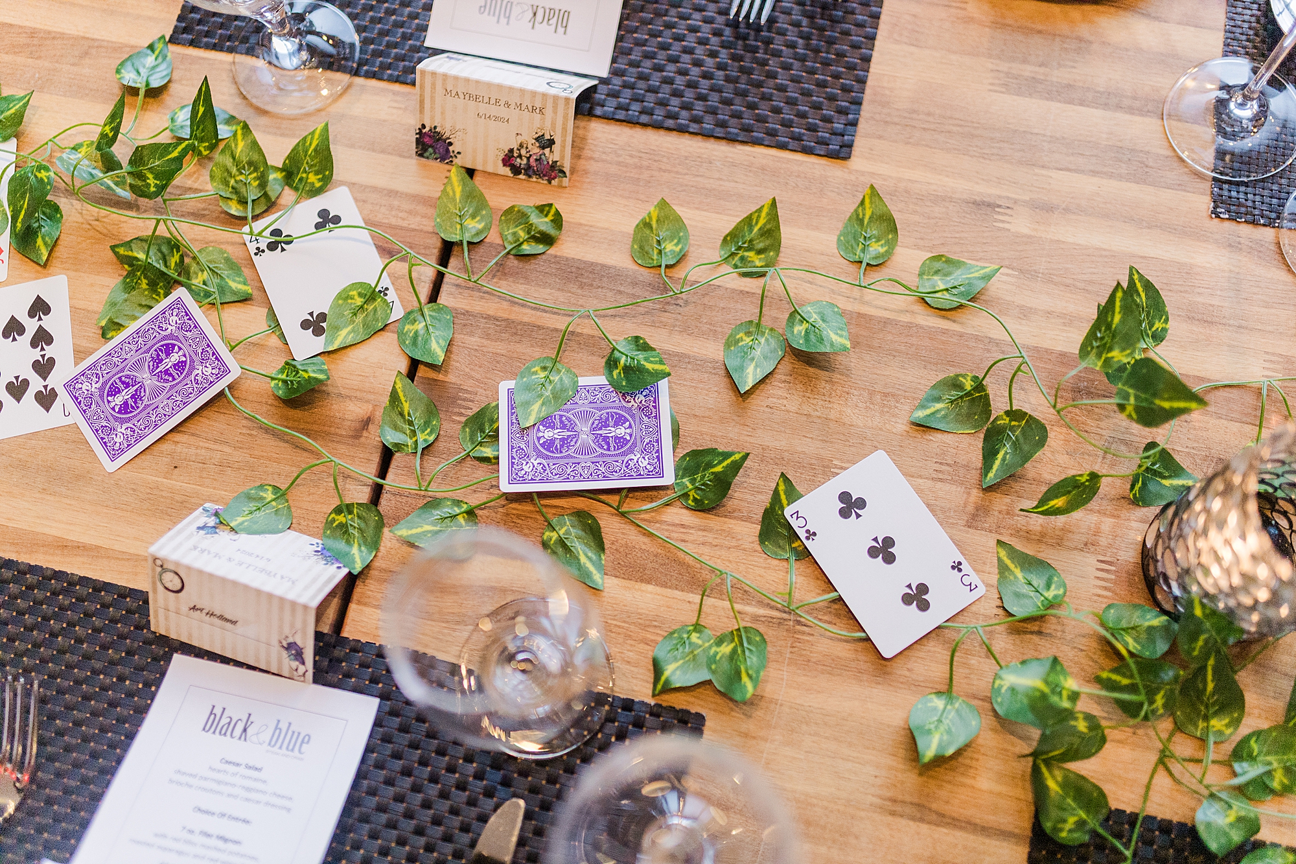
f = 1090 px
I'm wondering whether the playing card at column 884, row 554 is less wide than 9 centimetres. yes
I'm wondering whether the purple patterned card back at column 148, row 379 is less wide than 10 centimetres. yes
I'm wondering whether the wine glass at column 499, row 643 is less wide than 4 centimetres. no
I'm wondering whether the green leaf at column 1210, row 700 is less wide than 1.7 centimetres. no
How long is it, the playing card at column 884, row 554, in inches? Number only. 3.5
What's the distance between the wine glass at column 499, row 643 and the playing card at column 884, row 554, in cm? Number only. 19.6
